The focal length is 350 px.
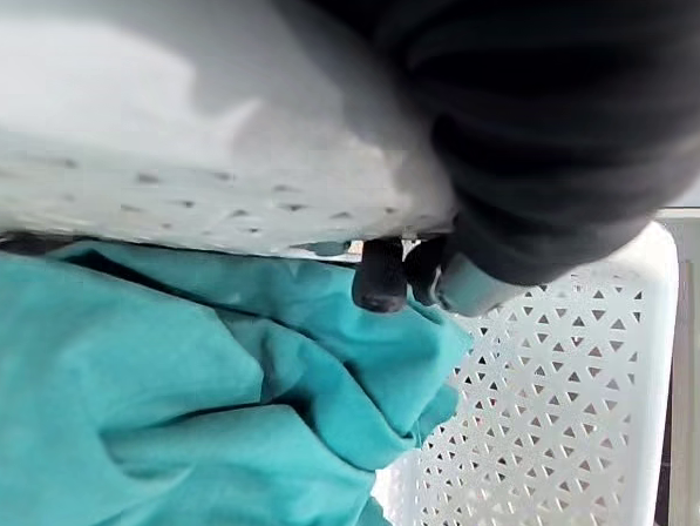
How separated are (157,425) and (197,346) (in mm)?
26

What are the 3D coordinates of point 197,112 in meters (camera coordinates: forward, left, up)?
(0.051, 0.021, 0.021)

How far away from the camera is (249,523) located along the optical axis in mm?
118

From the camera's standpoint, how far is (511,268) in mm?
70

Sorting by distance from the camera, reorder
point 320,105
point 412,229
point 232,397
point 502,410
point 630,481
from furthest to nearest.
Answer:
point 502,410 > point 630,481 > point 232,397 > point 412,229 > point 320,105

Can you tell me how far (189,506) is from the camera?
0.363 feet

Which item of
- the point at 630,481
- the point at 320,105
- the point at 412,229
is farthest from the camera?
the point at 630,481

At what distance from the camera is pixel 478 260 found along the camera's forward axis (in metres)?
0.073

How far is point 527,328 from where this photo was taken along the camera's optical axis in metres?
0.193

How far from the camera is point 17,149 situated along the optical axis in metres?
0.054

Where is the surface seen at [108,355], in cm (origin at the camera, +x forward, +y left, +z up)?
(10.4, 7.0, -2.7)

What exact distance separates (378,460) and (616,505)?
0.119 meters

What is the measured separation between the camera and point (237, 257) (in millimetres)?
135

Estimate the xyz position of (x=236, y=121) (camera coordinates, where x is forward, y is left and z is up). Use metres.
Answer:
(0.052, 0.016, 0.020)

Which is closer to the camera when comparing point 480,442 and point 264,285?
point 264,285

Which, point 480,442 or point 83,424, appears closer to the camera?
point 83,424

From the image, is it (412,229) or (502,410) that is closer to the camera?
(412,229)

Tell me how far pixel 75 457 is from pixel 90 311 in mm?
40

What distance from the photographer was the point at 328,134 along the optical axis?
0.055 metres

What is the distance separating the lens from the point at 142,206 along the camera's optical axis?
0.259ft

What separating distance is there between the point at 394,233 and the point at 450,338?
0.097 m

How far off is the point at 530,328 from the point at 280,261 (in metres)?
0.140

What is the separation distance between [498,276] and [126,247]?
0.119 meters
